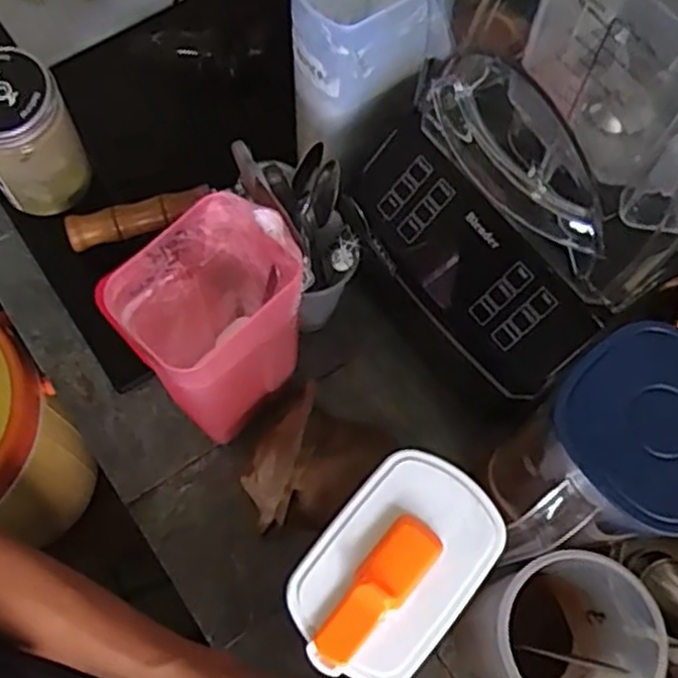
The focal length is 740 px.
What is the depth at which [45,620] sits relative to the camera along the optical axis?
0.477 metres

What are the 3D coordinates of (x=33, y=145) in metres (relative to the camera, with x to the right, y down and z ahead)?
(-0.262, -0.166, 0.628)

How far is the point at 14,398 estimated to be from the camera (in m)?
0.818

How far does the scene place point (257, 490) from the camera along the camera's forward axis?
0.572m

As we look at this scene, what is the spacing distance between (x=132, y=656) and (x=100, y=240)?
0.376 meters

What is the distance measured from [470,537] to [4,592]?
0.304m

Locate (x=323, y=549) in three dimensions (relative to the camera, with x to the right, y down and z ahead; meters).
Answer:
(-0.009, 0.116, 0.400)

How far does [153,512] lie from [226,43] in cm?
47.2

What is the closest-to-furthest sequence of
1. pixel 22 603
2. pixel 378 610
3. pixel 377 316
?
1. pixel 378 610
2. pixel 22 603
3. pixel 377 316

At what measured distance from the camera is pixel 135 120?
2.765ft

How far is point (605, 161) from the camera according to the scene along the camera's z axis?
0.493m

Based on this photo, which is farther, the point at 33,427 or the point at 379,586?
the point at 33,427

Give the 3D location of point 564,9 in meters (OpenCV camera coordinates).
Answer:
(0.139, -0.203, 0.465)

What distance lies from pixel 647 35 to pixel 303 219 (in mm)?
267

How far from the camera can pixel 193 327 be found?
581 millimetres

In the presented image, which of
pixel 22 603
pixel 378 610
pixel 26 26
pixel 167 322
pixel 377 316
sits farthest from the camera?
pixel 26 26

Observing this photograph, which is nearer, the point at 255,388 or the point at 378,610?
the point at 378,610

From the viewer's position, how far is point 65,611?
0.483 meters

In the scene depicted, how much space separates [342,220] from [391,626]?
340 millimetres

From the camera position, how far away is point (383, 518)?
1.337ft

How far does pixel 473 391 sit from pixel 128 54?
508 millimetres

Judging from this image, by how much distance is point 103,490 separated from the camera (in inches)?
43.58

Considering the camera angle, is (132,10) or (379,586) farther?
(132,10)
